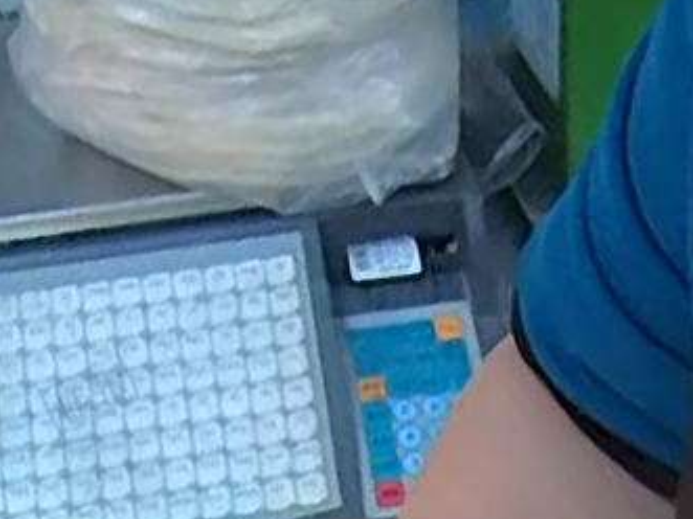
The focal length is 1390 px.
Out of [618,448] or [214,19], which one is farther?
[214,19]

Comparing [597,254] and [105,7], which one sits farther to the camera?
[105,7]

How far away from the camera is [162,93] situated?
695 mm

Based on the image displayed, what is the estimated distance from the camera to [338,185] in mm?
730

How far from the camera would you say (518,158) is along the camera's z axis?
1010mm

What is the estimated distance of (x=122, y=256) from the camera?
737 millimetres

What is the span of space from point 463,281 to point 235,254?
0.421ft

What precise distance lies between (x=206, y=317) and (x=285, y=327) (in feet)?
0.138

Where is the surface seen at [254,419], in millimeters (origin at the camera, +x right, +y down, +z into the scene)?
(-47, 82, 718)

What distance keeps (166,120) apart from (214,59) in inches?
1.57

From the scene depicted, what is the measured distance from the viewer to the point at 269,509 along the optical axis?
0.708 m

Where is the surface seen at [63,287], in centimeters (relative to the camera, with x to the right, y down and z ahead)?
(-14.9, 1.5, 73.0)

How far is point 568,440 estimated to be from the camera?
38.5 centimetres

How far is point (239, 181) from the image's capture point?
0.720 m

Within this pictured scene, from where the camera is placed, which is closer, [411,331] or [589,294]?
[589,294]

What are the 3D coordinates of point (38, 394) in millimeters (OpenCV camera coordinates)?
(-158, 69, 712)

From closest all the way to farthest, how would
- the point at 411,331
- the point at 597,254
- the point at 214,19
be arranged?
the point at 597,254
the point at 214,19
the point at 411,331

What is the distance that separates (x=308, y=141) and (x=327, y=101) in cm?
2.3

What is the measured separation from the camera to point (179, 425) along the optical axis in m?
0.715

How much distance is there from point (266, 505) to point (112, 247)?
0.158 metres

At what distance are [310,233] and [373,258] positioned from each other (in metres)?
0.042

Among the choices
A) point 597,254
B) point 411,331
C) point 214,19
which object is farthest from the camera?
point 411,331

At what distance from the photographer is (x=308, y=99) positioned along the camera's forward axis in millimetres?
709
